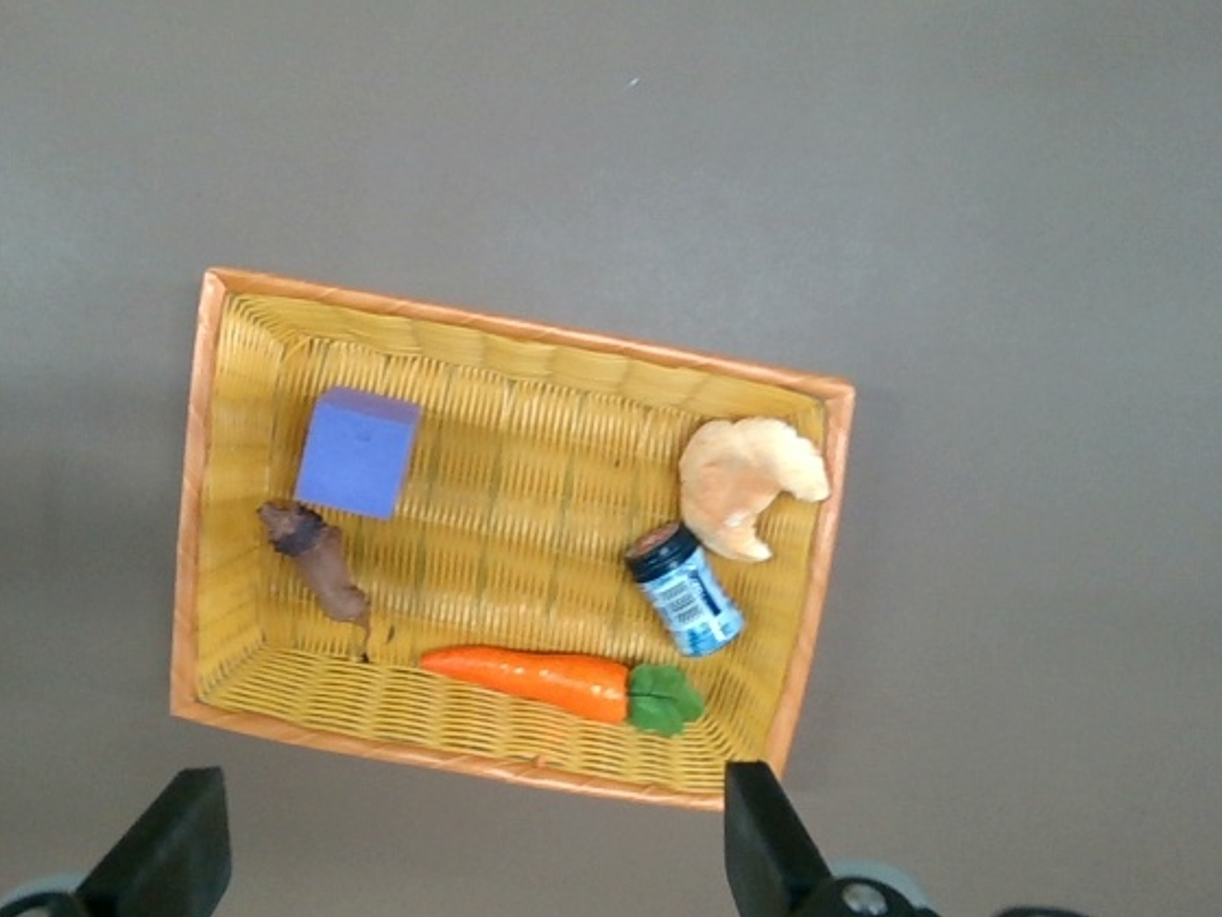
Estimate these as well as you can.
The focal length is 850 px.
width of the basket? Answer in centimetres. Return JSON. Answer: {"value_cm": 39.2}
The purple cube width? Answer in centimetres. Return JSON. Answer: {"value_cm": 5.9}
